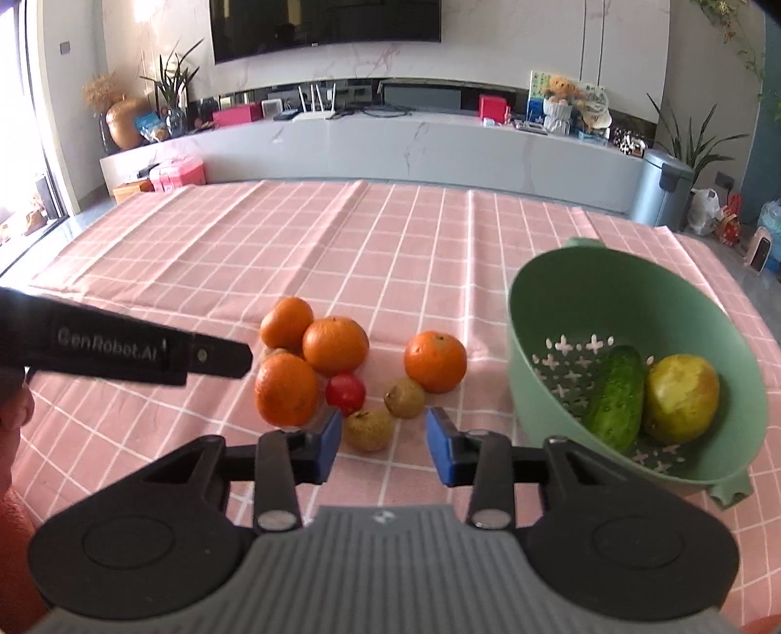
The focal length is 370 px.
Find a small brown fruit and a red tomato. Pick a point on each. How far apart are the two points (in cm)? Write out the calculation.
Small brown fruit: at (368, 428), depth ≈ 20.7 cm
Red tomato: at (345, 393), depth ≈ 22.6 cm
Difference across the image ≈ 2.3 cm
Depth difference = 22.6 − 20.7 = 1.9 cm
Distance = √(difference across the image² + depth difference²) = √(2.3² + 1.9²) = 3.0 cm
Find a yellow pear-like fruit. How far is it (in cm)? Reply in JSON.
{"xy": [681, 397], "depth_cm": 17.2}
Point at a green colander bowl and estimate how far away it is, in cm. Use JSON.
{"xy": [546, 312], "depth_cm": 25.4}
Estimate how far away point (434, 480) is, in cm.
20.1
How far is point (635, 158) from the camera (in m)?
1.276
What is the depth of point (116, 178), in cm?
186.6
